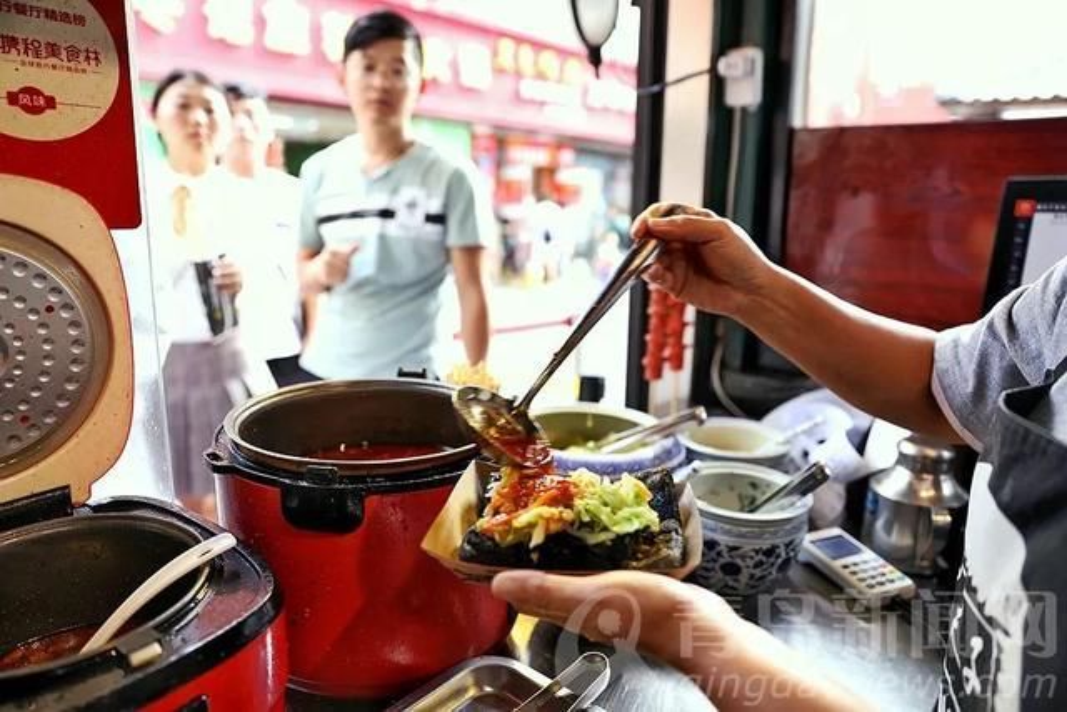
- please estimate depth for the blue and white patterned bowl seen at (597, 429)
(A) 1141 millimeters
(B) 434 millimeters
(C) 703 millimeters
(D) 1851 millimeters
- A
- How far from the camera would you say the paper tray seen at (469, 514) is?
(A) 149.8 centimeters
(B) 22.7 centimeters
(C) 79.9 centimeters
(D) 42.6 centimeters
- C
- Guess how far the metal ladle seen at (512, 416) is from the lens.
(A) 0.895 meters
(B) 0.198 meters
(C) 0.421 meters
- A
